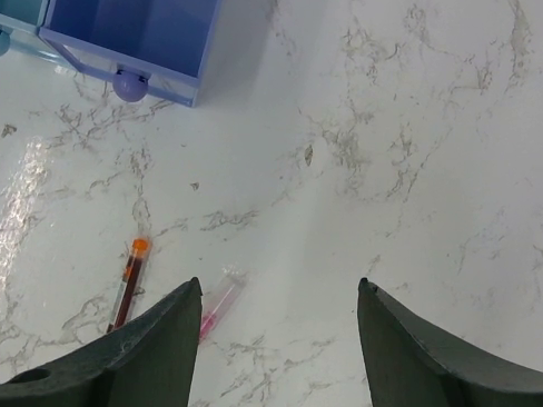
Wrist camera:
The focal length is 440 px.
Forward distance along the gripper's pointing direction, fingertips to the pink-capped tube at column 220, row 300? 0.081 metres.
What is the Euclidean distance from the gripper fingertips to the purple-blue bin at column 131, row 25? 0.215 metres.
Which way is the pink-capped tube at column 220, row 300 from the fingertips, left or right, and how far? 0.042 metres left.
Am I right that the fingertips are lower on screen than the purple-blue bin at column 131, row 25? Yes.
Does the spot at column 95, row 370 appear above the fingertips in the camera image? No.
